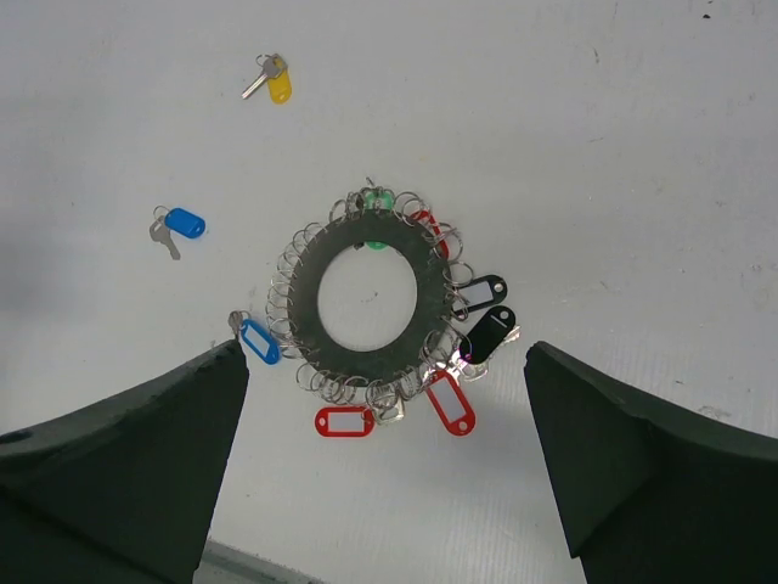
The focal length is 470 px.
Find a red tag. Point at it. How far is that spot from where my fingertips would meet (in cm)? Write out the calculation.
Where the fingertips would meet: pixel (386, 351), depth ≈ 14.9 cm
Red tag: pixel (452, 406), depth ≈ 33.3 cm
Forward = object depth − fingertip depth = 33.3 − 14.9 = 18.4 cm
Right of the fingertips ≈ 4.5 cm
Down from the fingertips ≈ 6.1 cm
Straight-line distance = √(forward² + right² + down²) = √(18.4² + 4.5² + 6.1²) = 19.9 cm
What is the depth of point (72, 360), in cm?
46.2
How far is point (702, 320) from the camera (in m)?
0.29
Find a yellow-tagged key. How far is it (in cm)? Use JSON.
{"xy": [280, 85], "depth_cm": 44.4}
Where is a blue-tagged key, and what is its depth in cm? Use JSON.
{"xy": [179, 219], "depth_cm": 44.5}
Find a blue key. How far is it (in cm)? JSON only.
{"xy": [255, 335], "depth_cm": 39.1}
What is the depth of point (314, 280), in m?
0.39
